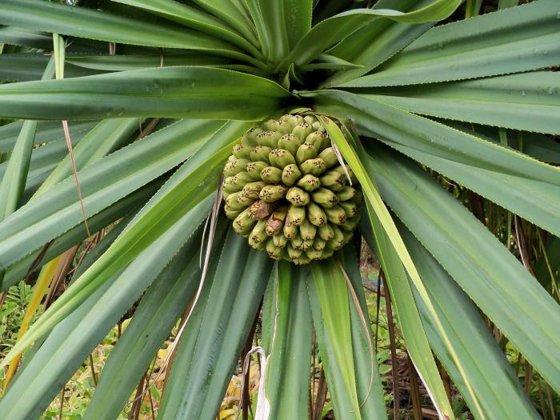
true width of the exotic fruit (cm): 18.5
